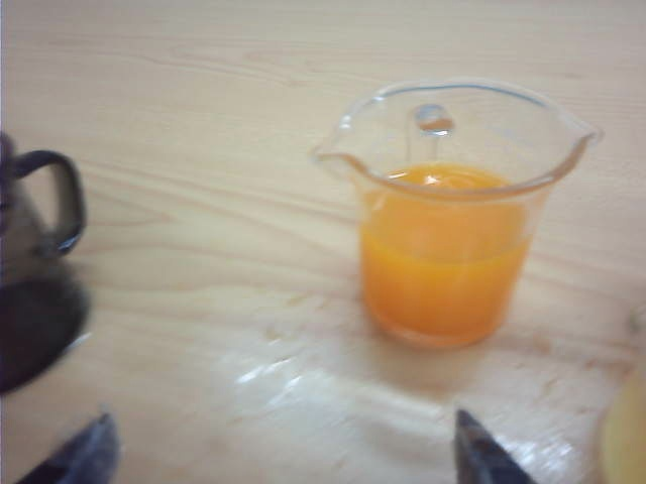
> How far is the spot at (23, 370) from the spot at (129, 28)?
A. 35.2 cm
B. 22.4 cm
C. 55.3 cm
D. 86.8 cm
A. 35.2 cm
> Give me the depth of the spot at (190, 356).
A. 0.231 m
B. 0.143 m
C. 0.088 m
B. 0.143 m
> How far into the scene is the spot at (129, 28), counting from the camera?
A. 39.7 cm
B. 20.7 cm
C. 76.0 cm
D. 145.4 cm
A. 39.7 cm
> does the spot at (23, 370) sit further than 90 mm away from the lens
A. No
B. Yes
B. Yes
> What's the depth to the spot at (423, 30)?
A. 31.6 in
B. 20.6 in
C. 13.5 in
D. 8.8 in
C. 13.5 in
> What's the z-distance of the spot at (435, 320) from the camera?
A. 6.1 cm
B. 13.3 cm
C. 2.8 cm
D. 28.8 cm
B. 13.3 cm
